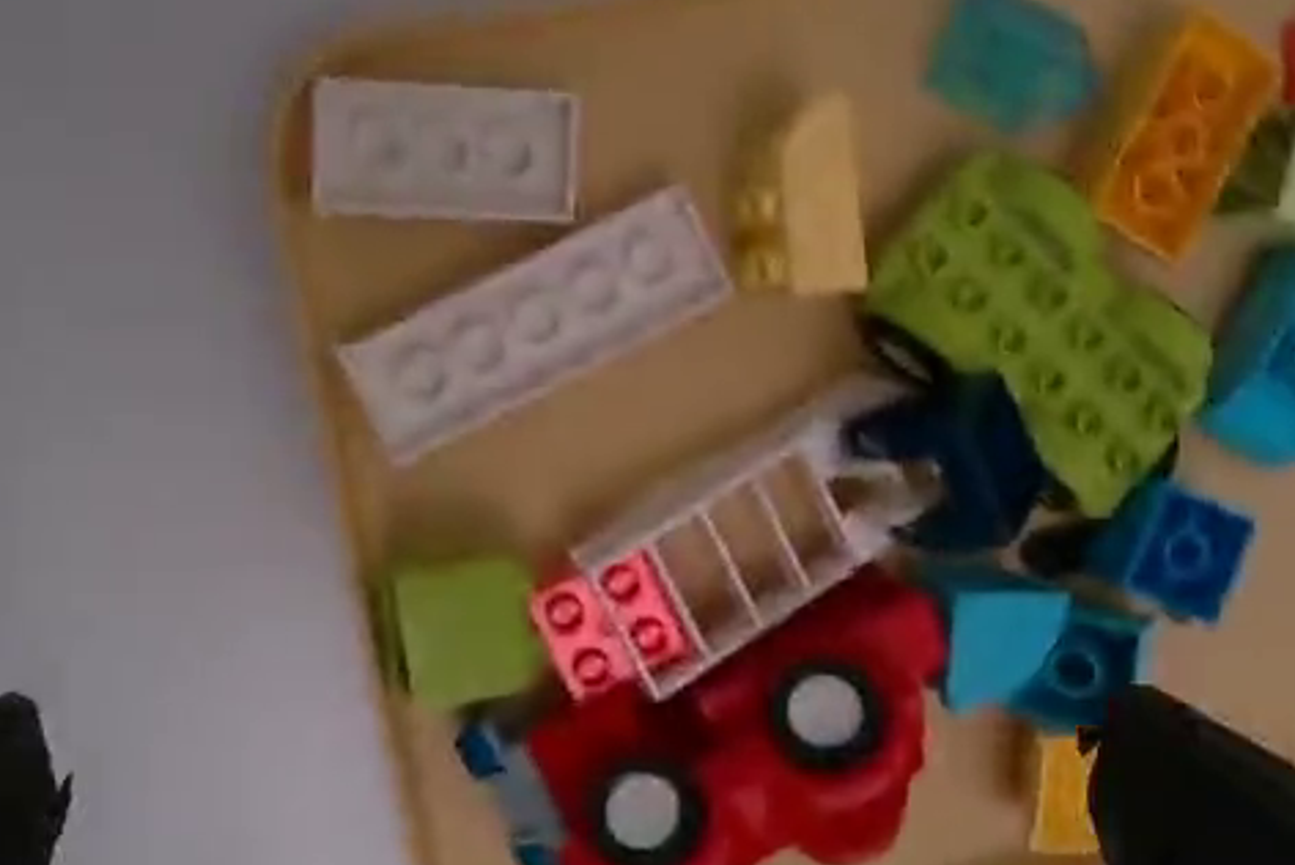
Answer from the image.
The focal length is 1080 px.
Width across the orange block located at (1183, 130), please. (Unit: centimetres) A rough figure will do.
Approximately 4 centimeters.
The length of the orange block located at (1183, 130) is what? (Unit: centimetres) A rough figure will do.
Approximately 7 centimeters.
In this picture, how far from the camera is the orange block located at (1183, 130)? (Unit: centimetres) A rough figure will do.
Approximately 30 centimeters.
